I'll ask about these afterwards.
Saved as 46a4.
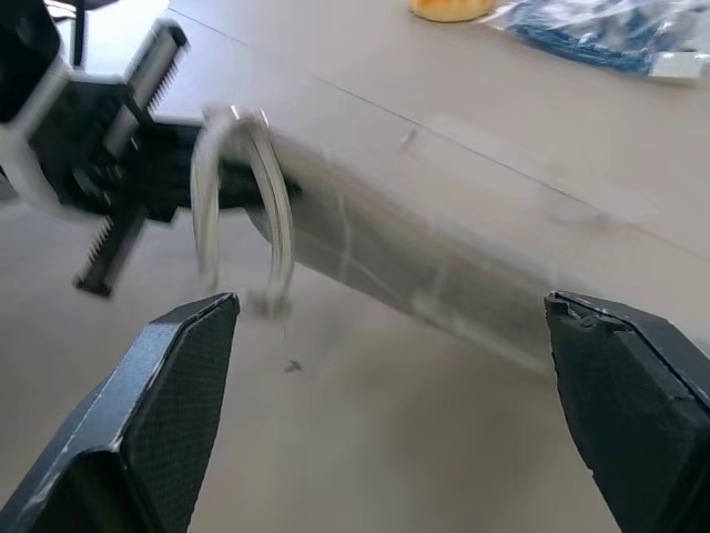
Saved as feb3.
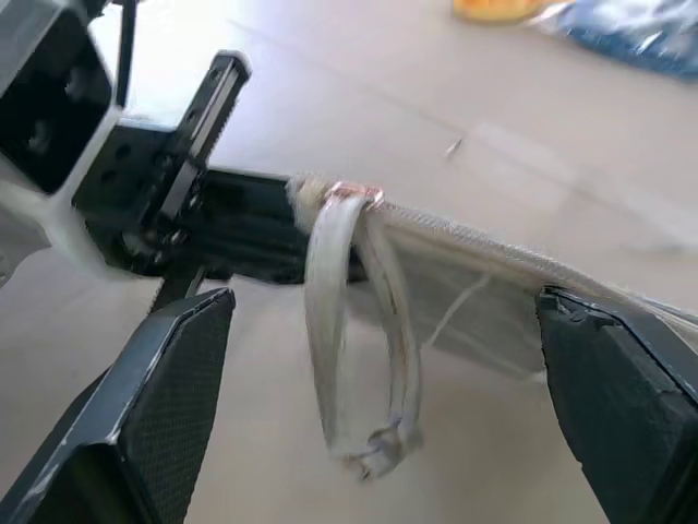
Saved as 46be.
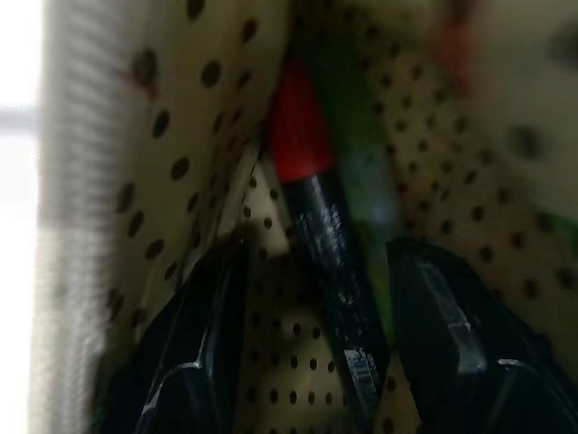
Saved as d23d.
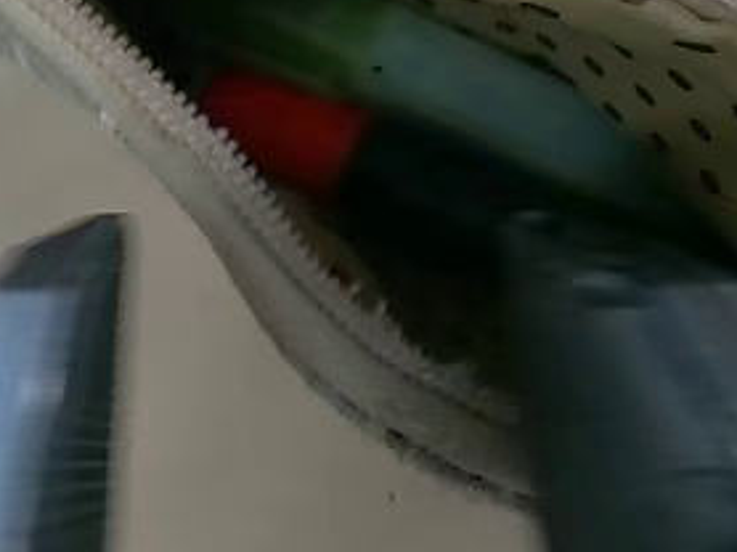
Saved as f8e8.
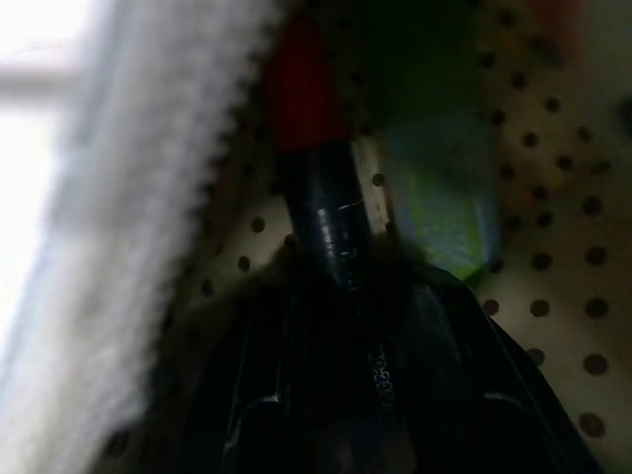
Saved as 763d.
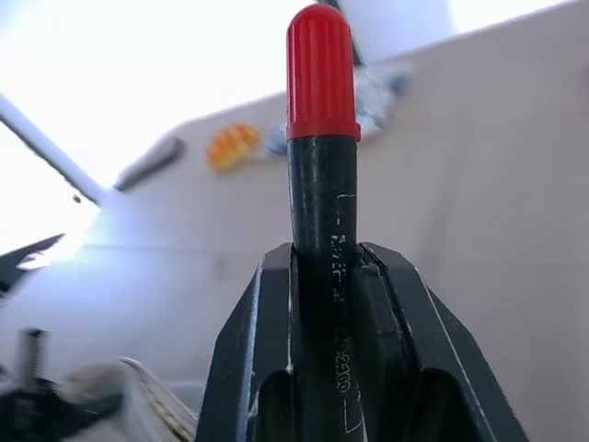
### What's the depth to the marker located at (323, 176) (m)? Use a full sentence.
Measured from the camera, the marker located at (323, 176) is 0.082 metres away.

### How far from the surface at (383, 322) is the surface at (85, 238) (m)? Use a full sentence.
In the real scene, the surface at (85, 238) and the surface at (383, 322) are separated by 0.859 metres, point to point.

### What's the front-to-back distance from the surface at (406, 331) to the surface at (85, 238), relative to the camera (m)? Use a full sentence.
The depth of the surface at (85, 238) minus the depth of the surface at (406, 331) comes out to 0.724 metres.

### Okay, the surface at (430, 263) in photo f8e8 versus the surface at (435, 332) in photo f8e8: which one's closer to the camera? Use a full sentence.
Between the surface at (430, 263) in photo f8e8 and the surface at (435, 332) in photo f8e8, the one that comes first in depth is the surface at (435, 332) in photo f8e8.

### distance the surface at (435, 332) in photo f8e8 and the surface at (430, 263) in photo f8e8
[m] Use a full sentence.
The distance separating the surface at (435, 332) in photo f8e8 and the surface at (430, 263) in photo f8e8 is roughly 0.028 metres.

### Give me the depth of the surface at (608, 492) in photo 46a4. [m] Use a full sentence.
From the lens, the surface at (608, 492) in photo 46a4 is about 0.073 metres away.

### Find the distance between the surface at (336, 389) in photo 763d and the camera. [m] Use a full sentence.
Along the camera's viewing axis, the surface at (336, 389) in photo 763d is 0.083 metres out.

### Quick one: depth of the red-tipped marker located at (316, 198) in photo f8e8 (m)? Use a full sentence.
The distance from the camera to the red-tipped marker located at (316, 198) in photo f8e8 comes out to 0.087 metres.

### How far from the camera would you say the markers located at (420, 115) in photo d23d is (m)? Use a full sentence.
From the lens, the markers located at (420, 115) in photo d23d is about 0.115 metres away.

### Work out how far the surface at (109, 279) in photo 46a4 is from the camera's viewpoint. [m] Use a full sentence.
The camera sees the surface at (109, 279) in photo 46a4 at a depth of 0.168 metres.

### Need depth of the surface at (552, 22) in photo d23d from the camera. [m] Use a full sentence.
The distance between the lens and the surface at (552, 22) in photo d23d is 0.103 metres.

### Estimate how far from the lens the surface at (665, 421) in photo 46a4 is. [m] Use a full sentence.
In camera coordinates, the surface at (665, 421) in photo 46a4 has a depth of 0.061 metres.

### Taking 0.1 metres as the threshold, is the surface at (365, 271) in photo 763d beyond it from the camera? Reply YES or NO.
NO.

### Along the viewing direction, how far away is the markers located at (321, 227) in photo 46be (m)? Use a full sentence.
The picture puts the markers located at (321, 227) in photo 46be at a depth of 0.113 metres.

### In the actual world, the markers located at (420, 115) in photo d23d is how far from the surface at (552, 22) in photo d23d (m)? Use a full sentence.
From the markers located at (420, 115) in photo d23d to the surface at (552, 22) in photo d23d it is 0.019 metres.

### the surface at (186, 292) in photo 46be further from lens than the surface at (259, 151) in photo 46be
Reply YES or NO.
NO.

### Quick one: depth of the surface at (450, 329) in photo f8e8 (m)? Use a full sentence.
The distance from the camera to the surface at (450, 329) in photo f8e8 is 0.065 metres.

